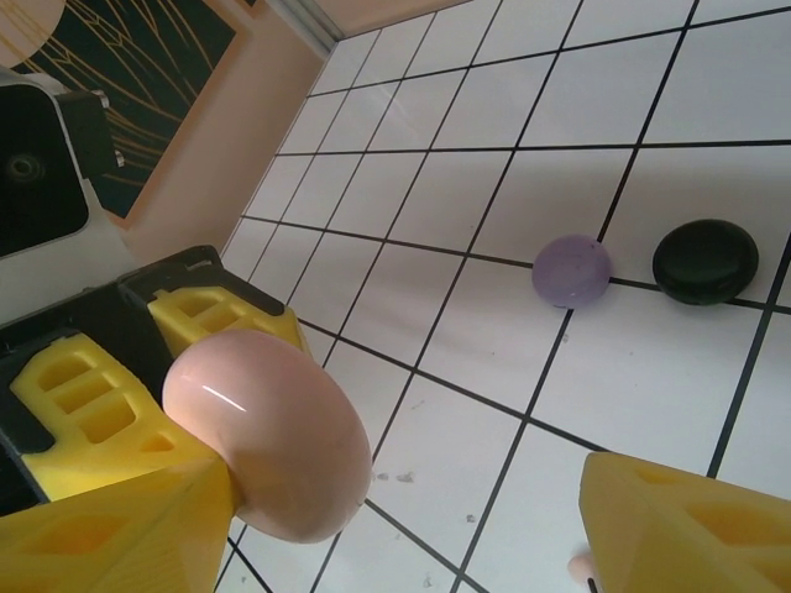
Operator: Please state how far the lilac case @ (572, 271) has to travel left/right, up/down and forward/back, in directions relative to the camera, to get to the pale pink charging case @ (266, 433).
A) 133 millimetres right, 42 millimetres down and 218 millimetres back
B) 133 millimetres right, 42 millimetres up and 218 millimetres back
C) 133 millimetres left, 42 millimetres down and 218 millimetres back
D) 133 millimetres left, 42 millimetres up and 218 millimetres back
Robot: C
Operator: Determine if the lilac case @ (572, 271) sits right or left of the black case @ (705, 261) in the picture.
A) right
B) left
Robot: B
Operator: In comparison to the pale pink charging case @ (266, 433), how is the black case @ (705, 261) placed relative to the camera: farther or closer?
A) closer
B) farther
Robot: B
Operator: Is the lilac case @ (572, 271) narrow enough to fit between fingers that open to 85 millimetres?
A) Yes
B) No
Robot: A
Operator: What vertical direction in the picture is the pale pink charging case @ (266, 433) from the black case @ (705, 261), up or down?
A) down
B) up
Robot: A
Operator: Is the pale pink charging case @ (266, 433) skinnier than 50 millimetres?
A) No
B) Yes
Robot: B
